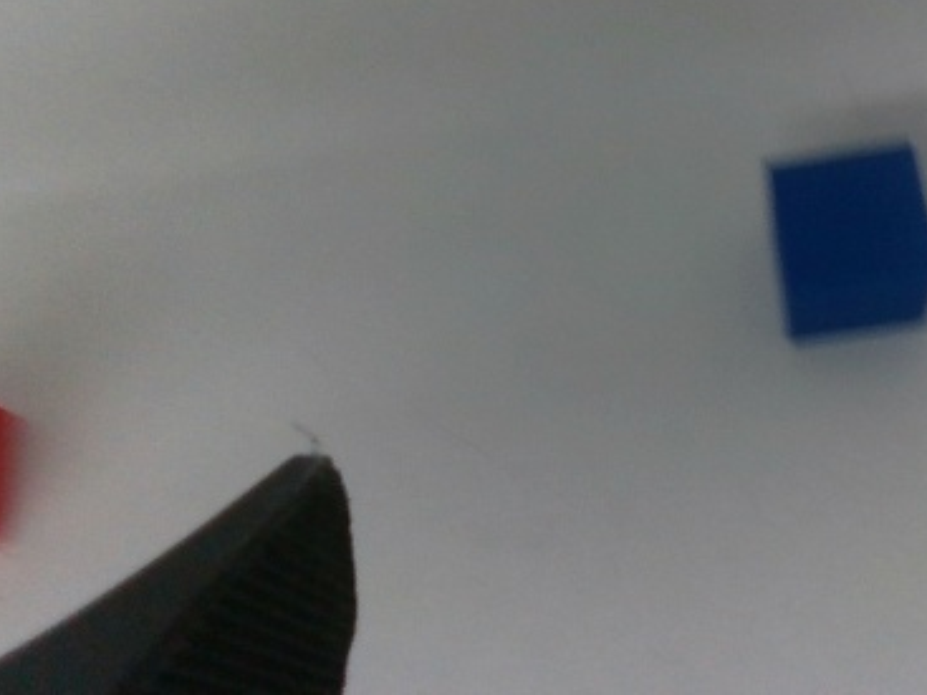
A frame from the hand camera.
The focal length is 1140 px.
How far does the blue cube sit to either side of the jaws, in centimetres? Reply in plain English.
The side offset from the fingertips to the blue cube works out to 6.1 centimetres to the right.
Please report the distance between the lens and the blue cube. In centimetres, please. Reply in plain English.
Looking through the camera, the blue cube is about 35.6 centimetres away.
